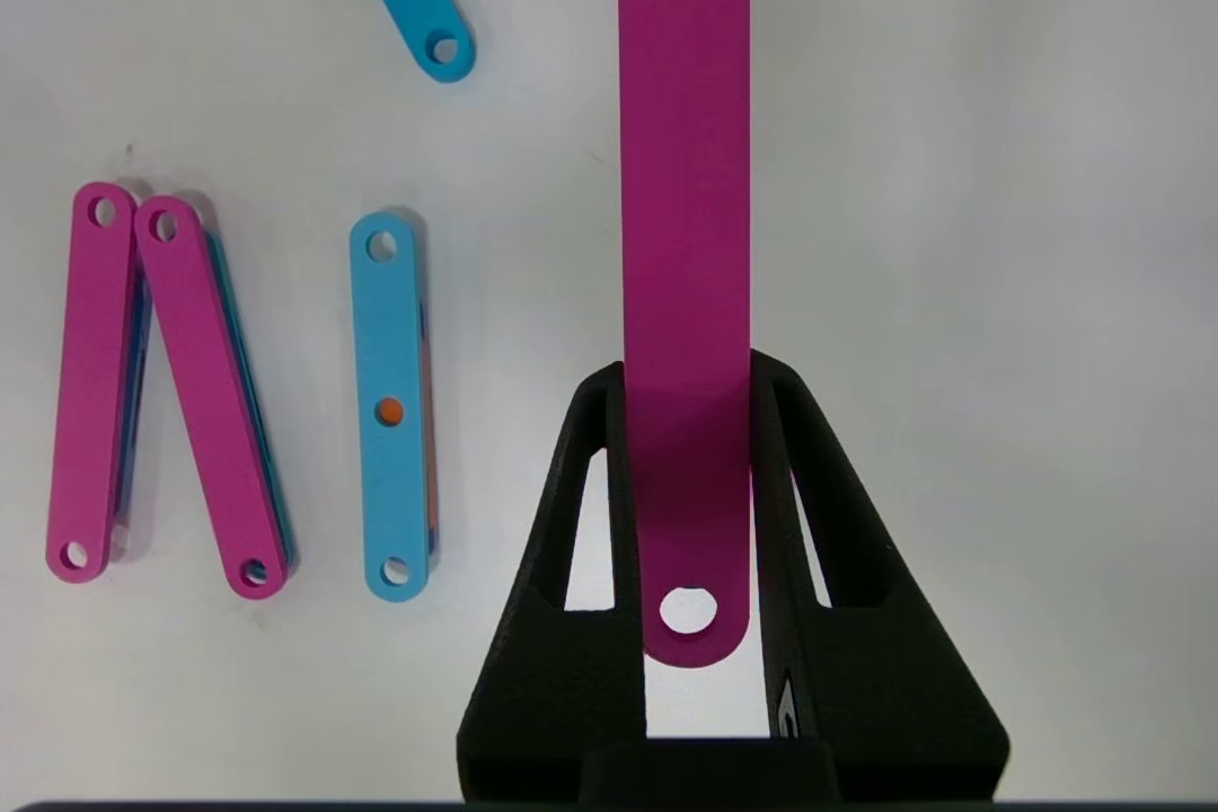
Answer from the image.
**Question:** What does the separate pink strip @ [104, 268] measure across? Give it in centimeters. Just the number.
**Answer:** 2.2

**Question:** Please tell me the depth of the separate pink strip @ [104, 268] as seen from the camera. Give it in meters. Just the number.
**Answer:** 0.227

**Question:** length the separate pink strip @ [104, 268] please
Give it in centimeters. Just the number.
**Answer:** 12.8

